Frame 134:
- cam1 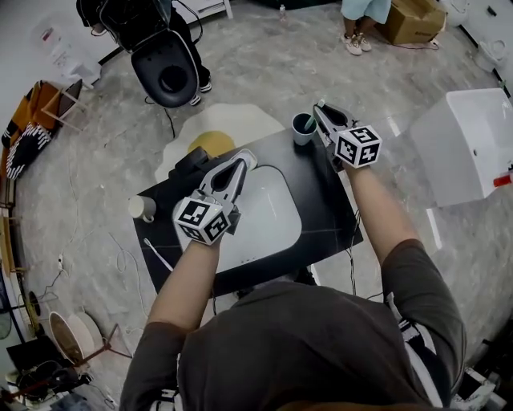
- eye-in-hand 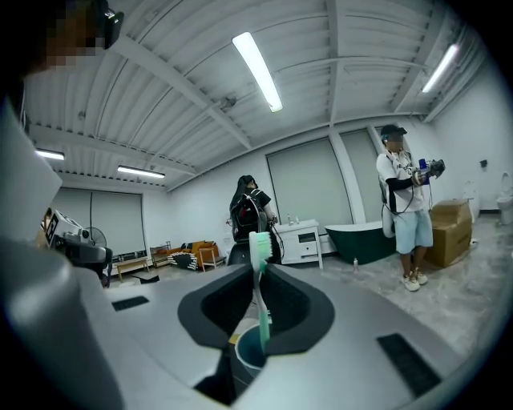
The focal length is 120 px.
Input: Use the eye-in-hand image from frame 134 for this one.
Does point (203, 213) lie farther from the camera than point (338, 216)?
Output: Yes.
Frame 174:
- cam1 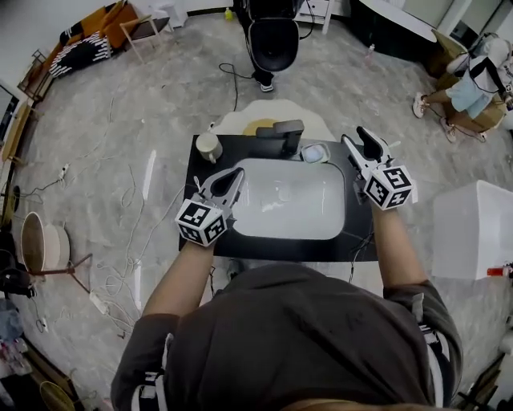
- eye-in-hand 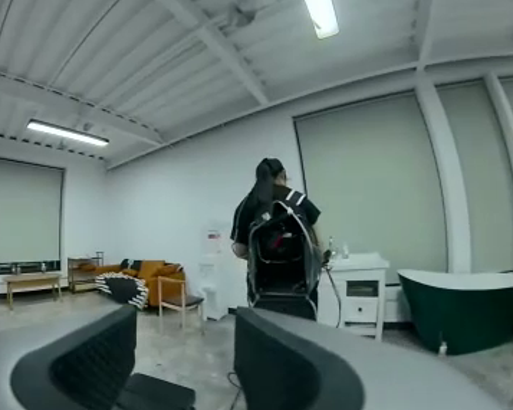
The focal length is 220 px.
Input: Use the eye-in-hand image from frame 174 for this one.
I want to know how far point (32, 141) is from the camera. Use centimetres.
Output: 248 centimetres.
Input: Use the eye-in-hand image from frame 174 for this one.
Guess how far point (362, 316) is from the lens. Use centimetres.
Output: 186 centimetres.
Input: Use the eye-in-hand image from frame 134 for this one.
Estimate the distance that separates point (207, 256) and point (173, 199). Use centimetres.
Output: 288 centimetres.
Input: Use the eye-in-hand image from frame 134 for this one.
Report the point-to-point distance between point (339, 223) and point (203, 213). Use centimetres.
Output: 352 centimetres.
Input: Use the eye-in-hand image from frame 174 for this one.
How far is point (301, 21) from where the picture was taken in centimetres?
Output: 170 centimetres.
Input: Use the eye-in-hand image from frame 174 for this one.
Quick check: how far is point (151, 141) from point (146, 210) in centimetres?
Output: 130 centimetres.
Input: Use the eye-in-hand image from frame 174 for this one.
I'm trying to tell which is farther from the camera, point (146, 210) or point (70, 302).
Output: Point (146, 210).
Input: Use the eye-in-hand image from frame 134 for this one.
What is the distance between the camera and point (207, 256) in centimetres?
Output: 264 centimetres.
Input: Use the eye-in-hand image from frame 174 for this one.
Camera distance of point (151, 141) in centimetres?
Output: 317 centimetres.
